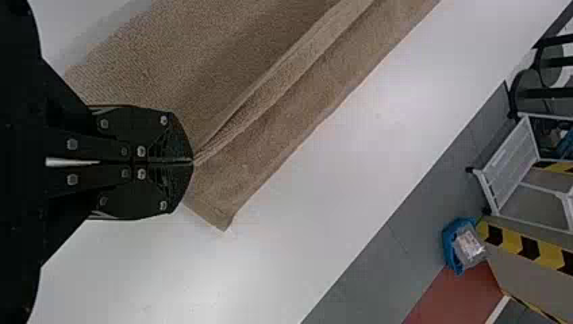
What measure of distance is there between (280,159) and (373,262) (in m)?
1.454

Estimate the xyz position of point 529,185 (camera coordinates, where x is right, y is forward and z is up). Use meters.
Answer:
(1.311, 1.600, -0.137)

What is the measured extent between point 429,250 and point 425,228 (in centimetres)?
16.0

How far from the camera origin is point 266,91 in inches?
9.96

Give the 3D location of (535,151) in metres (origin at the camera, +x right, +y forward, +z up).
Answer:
(1.670, 1.981, 0.060)

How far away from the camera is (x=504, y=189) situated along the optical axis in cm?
187.9

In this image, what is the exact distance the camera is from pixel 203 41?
24.3 cm

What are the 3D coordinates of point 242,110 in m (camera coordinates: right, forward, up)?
(-0.040, 0.242, 0.042)

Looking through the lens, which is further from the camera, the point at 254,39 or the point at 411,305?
the point at 411,305

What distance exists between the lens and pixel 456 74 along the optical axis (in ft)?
1.313

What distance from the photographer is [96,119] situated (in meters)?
0.133

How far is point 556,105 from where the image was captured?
2146mm

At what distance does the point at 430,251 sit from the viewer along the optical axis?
176.9 centimetres

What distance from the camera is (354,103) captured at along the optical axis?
33.1 centimetres

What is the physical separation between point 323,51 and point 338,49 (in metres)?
0.029

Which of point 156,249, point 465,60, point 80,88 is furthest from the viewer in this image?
point 465,60

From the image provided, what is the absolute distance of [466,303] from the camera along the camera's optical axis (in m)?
2.066

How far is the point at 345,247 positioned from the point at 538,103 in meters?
2.378

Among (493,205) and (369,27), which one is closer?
(369,27)

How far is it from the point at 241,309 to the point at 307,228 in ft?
0.361

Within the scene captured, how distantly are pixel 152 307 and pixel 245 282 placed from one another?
3.50 inches

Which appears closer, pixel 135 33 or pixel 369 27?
pixel 135 33

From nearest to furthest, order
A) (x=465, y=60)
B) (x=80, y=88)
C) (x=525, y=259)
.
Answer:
(x=80, y=88)
(x=465, y=60)
(x=525, y=259)
